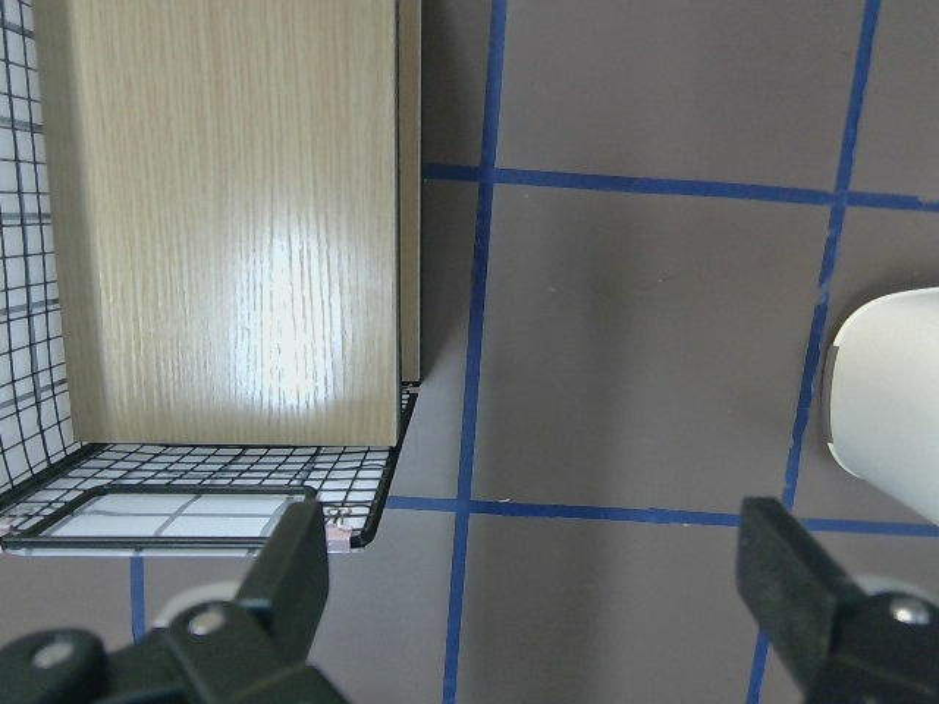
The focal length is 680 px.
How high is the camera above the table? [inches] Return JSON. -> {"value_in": 18.6}
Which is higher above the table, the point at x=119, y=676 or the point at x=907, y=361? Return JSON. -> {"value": "point at x=119, y=676"}
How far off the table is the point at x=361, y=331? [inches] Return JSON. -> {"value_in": 2.8}
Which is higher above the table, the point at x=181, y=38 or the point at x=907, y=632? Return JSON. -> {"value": "point at x=907, y=632"}
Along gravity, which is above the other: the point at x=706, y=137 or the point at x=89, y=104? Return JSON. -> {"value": "point at x=89, y=104"}
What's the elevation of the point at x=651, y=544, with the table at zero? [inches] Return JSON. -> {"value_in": 0.0}
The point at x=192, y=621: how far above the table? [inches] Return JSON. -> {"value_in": 14.9}
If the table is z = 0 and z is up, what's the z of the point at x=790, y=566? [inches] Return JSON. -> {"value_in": 14.0}
